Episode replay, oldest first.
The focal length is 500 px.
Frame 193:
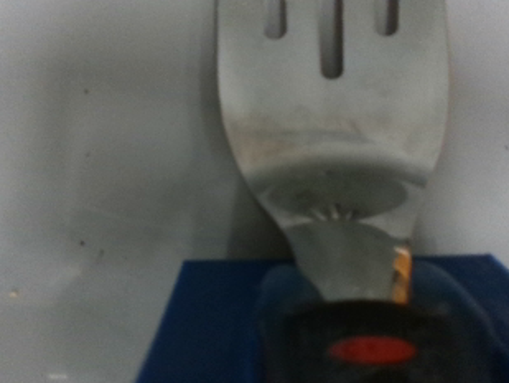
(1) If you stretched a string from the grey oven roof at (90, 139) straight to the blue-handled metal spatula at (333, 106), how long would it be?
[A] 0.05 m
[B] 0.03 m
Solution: A
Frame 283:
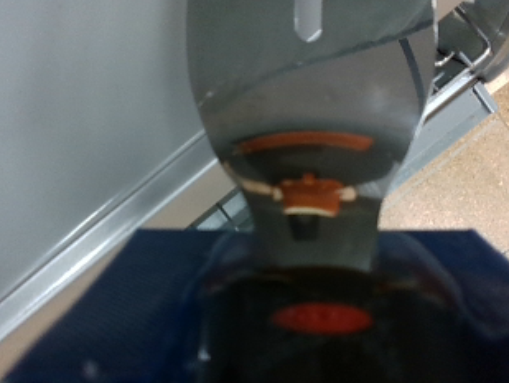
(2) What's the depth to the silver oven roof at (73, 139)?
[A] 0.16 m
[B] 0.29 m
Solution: A
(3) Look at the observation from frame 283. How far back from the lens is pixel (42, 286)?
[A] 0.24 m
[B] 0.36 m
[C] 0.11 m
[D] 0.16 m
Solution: D
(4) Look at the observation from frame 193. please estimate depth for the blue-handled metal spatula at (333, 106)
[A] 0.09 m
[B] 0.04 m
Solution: A
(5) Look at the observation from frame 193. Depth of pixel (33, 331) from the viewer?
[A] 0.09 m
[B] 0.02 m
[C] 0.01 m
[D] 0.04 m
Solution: A
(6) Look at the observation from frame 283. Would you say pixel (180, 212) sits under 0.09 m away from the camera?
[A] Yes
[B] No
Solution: B
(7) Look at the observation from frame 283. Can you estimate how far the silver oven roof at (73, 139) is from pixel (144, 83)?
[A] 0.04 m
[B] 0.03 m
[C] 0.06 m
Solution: B
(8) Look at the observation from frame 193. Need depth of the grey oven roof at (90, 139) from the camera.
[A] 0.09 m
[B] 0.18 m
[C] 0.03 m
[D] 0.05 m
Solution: A
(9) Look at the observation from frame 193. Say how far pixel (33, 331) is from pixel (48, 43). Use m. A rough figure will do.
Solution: 0.05 m
